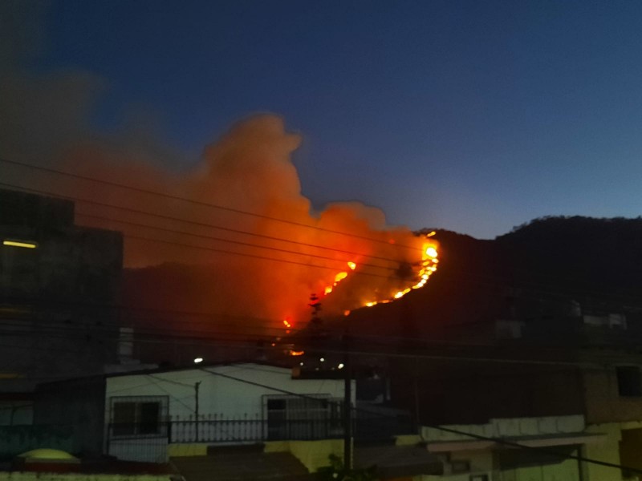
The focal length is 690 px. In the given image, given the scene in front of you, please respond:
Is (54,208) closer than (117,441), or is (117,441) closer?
(117,441)

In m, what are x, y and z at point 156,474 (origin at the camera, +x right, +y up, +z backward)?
(-3.64, -5.20, -15.20)

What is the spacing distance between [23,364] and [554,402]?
26.5 metres

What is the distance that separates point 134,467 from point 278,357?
2005cm

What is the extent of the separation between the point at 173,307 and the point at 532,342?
40.5 m

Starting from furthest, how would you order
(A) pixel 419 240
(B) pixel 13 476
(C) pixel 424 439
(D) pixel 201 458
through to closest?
(A) pixel 419 240 → (C) pixel 424 439 → (D) pixel 201 458 → (B) pixel 13 476

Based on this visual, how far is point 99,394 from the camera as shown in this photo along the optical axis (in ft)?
72.1

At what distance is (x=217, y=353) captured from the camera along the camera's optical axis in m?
58.0

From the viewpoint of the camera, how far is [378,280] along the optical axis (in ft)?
146

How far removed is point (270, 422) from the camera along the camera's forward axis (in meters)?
23.2

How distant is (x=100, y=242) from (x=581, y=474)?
28.3 meters

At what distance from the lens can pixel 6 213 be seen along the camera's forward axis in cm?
3719

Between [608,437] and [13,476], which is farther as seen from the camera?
[608,437]

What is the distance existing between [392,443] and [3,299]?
49.8ft

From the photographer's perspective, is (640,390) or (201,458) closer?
(201,458)

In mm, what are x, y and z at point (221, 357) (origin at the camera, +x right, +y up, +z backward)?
(-7862, -9326, -54438)

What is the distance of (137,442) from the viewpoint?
21.1 metres

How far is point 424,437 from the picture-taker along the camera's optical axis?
2438 centimetres

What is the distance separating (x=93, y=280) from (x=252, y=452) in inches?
883

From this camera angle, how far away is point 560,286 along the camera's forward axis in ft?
218

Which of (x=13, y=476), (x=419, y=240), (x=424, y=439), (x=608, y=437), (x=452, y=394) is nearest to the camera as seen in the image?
(x=13, y=476)

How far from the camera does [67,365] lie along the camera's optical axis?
36.6 metres

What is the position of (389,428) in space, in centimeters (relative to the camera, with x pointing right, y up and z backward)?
(249, -683, -2489)
